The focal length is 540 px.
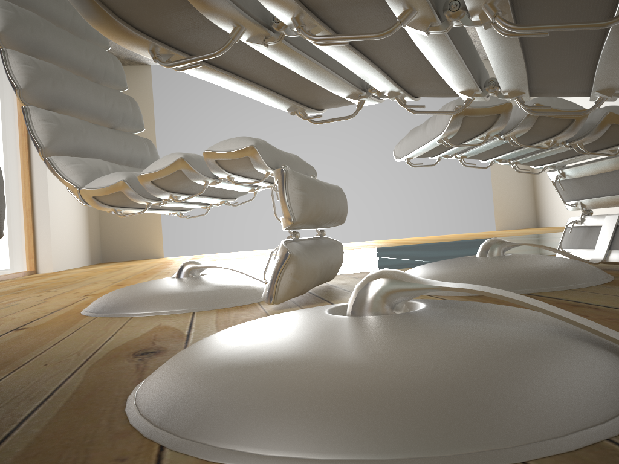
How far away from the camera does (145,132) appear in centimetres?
675

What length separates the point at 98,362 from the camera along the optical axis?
2.45 ft

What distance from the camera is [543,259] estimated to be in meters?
1.26

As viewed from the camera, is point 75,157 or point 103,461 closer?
point 103,461

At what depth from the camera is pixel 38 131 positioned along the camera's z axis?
129 cm

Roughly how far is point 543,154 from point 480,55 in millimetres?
6628

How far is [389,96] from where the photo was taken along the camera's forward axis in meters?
0.75

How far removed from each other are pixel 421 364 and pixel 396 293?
153mm

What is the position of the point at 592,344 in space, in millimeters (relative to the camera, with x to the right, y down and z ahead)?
(260, 118, 492)

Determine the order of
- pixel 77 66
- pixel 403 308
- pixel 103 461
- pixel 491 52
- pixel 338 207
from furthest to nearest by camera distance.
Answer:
pixel 77 66 > pixel 338 207 > pixel 403 308 > pixel 491 52 > pixel 103 461

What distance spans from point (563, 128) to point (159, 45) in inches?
37.4

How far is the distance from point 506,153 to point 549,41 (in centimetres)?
101

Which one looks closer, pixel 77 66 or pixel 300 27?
pixel 300 27

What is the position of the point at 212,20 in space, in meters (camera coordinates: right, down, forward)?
(-0.09, -0.17, 0.47)

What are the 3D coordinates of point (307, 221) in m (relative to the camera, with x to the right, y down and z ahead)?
(0.00, 0.01, 1.20)

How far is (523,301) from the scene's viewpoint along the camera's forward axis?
534 mm

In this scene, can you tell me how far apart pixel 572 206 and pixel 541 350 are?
1269 millimetres

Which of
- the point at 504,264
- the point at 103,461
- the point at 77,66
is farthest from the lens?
the point at 77,66

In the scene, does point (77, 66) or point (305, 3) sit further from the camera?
point (77, 66)

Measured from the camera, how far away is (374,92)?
75 cm

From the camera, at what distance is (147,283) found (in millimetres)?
1420

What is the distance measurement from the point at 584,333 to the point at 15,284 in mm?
3136

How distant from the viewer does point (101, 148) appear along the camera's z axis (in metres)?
1.47
